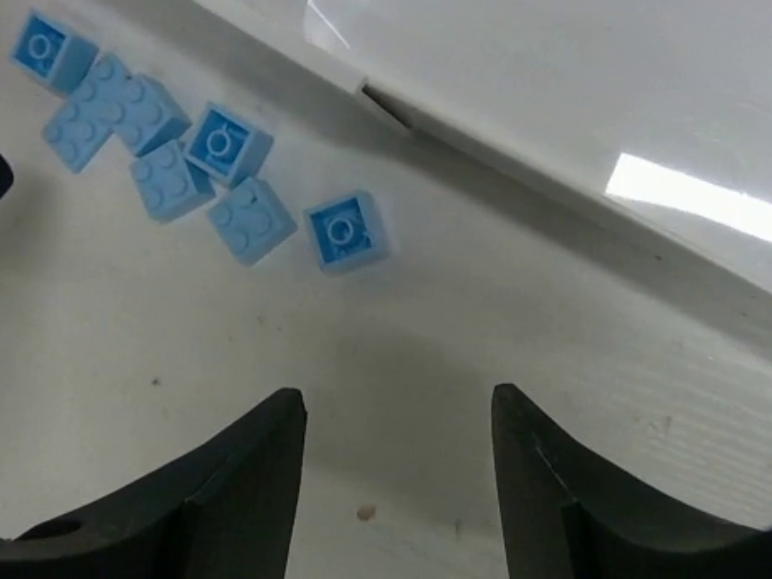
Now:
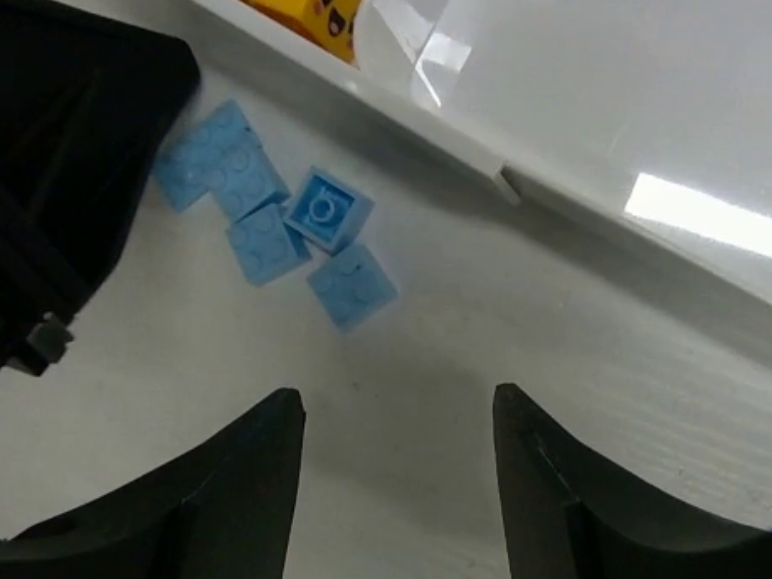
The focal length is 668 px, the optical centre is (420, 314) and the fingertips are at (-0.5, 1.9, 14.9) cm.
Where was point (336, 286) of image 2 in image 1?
[234, 219]
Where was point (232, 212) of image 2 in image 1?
[132, 146]
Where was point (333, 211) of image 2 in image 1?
[230, 145]
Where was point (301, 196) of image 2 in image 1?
[199, 130]
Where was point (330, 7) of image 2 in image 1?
out of view
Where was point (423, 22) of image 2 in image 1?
out of view
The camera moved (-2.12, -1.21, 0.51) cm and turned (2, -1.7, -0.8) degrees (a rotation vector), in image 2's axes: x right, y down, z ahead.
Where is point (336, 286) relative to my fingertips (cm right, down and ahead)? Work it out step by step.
In image 1: (234, 219)
Lens distortion: small
Without the rotation = (234, 219) rotated by (-2, 1.7, 0.8) degrees = (257, 241)
Parallax in x = 257 - 336 = -79 px
Pixels from centre = 257 - 420 = -163 px
Depth = (focal length × move right - pixels from centre × move ahead) / parallax = (668 × (-2.12) - (-163) × 0.51) / (-79) = (-1416.16 - (-83.13)) / (-79) = -1333.03 / (-79) = 16.9 cm
Right of the camera = (x - centre x) × depth / focal length = (336 - 420) × 16.9 / 668 = -2.1 cm
Down from the camera = (y - centre y) × depth / focal length = (286 - 314) × 16.9 / 668 = -0.7 cm
From the fingertips = (right, down, depth) - fingertips = (-2.1, -0.7, 16.9) - (-0.5, 1.9, 14.9) = (-1.6, -2.6, 2.0) cm
Would the fingertips close on that exact spot? no
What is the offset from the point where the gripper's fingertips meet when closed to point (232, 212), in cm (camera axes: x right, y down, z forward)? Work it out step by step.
In image 1: (132, 146)
Lens distortion: small
Without the rotation = (132, 146) rotated by (-2, 1.7, 0.8) degrees = (160, 169)
Parallax in x = 160 - 232 = -72 px
Pixels from centre = 160 - 420 = -260 px
Depth = (focal length × move right - pixels from centre × move ahead) / parallax = (668 × (-2.12) - (-260) × 0.51) / (-72) = (-1416.16 - (-132.6)) / (-72) = -1283.56 / (-72) = 17.8 cm
Right of the camera = (x - centre x) × depth / focal length = (232 - 420) × 17.8 / 668 = -5.0 cm
Down from the camera = (y - centre y) × depth / focal length = (212 - 314) × 17.8 / 668 = -2.7 cm
From the fingertips = (right, down, depth) - fingertips = (-5.0, -2.7, 17.8) - (-0.5, 1.9, 14.9) = (-4.5, -4.6, 2.9) cm
Would the fingertips close on that exact spot? no
